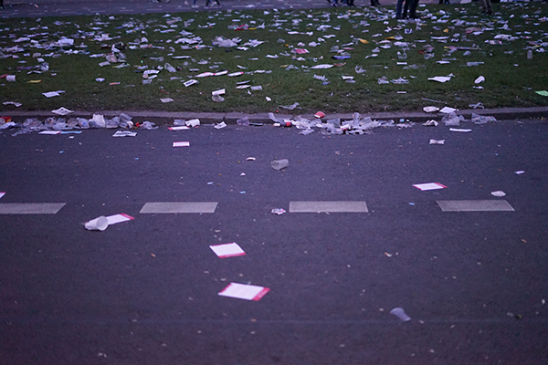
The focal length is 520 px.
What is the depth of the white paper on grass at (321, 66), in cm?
902.3
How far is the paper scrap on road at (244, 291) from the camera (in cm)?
303.9
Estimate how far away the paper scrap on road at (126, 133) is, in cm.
628.1
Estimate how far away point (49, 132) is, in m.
6.430
